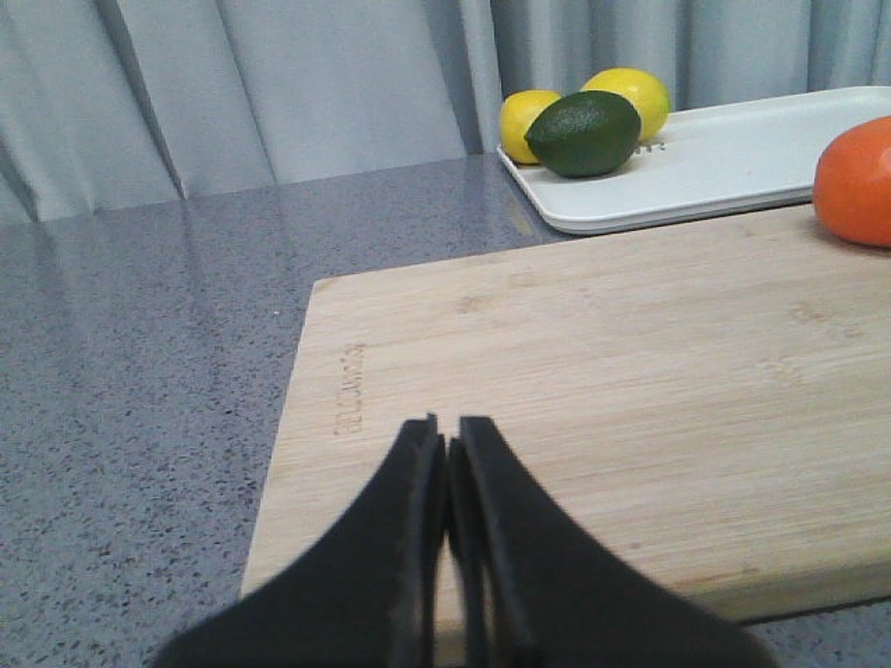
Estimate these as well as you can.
Input: I need to know whether the orange @ (852, 181) is less than 10 centimeters from the hand's fingertips.
A. No
B. Yes
Output: A
